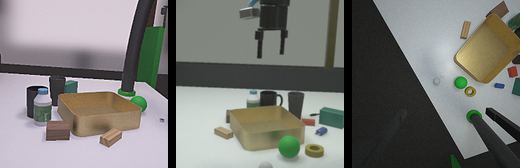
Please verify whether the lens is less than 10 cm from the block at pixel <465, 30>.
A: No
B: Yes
A
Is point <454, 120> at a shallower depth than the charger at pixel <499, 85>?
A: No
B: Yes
A
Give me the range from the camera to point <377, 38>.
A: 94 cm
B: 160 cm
A
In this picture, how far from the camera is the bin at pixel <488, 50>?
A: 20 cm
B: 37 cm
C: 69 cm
B
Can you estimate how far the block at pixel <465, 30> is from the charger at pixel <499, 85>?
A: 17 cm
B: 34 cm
B
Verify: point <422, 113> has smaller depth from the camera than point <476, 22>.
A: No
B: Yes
A
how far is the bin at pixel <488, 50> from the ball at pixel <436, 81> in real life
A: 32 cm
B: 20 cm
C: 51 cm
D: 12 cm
A
